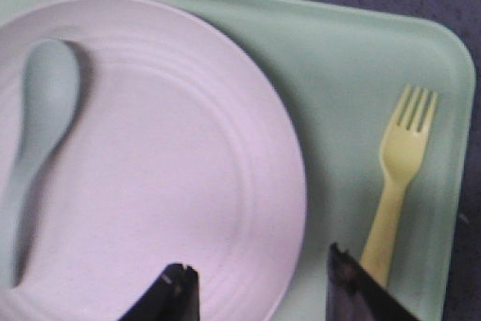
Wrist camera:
Prompt: To close up the packing gap between the gripper and the fork @ 403,142, which direction should the fork @ 403,142 be pushed, as seen from the camera, left or right?
Response: Left.

Prompt: If the gripper moved sideways into the pale blue-green spoon @ 51,73, which side of the gripper, right or left, would trail behind the contact, as the camera sees it?
Response: Right.

Prompt: If paint floods the photo upward from the bottom, does the fork @ 403,142 stay clear of it longer than the pale blue-green spoon @ 51,73?
Response: No.

Prompt: If y coordinates were measured upward from the bottom edge of the photo, which of the fork @ 403,142 or the pale blue-green spoon @ 51,73 would have the smaller y?
Response: The fork.

Prompt: Looking through the wrist camera, on which side of the gripper would you find the pale blue-green spoon @ 51,73: left or right?
Response: Left.

Prompt: Where would the fork @ 403,142 land, top or bottom, once the image is given a quarter-turn clockwise?
Response: Bottom.

